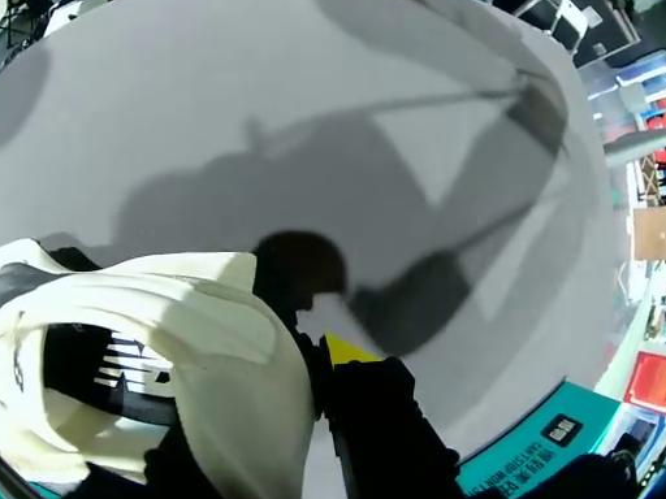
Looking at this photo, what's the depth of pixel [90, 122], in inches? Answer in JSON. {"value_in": 5.5}
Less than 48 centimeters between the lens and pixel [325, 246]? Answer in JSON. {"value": true}
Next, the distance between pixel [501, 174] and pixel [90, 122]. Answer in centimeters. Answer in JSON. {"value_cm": 38.2}
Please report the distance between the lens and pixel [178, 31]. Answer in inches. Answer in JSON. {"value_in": 6.0}
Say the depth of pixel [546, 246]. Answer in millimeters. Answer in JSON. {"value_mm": 262}
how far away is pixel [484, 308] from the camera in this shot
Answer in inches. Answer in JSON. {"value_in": 9.2}
